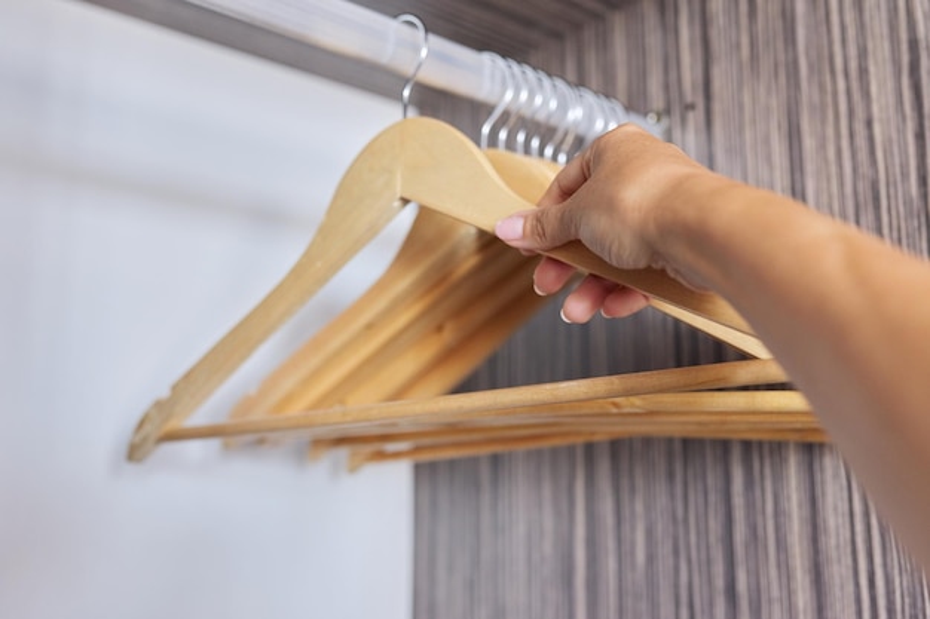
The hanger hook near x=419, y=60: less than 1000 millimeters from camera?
Yes
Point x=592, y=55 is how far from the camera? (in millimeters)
About 1116 millimeters
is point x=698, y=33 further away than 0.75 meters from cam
Yes
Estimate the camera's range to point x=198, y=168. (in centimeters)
About 111.9 centimeters
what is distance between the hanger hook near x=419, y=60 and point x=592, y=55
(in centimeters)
About 31.1 centimeters
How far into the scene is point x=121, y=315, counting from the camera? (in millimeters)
About 1058 millimeters
